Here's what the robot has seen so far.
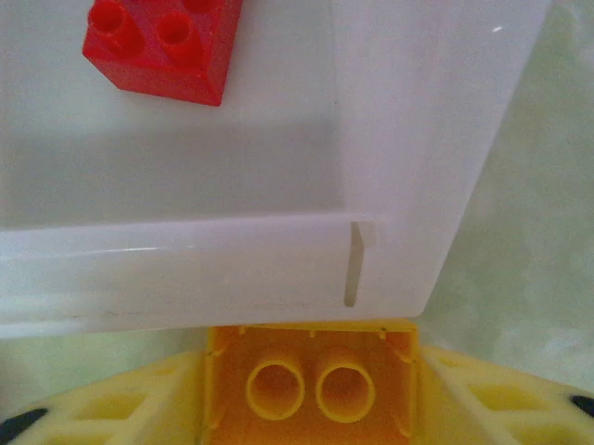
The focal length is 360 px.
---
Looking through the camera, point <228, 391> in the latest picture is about 86 mm away.
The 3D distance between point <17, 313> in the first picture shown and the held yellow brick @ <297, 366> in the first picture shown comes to 59 mm.
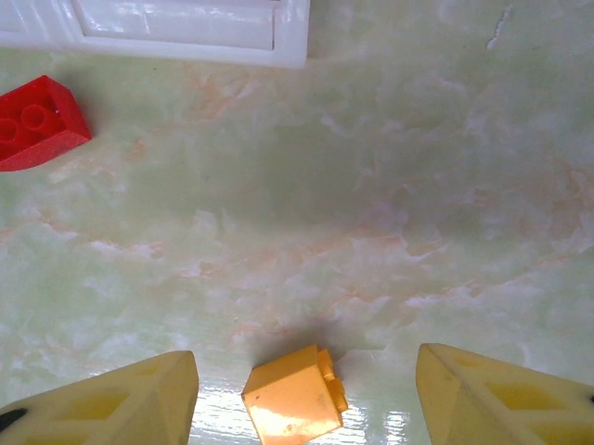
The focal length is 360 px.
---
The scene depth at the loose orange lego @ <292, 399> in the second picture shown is 165 mm.
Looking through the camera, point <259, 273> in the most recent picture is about 199 mm away.
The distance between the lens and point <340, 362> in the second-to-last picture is 82 mm.
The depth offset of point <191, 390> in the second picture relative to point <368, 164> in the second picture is -108 mm.
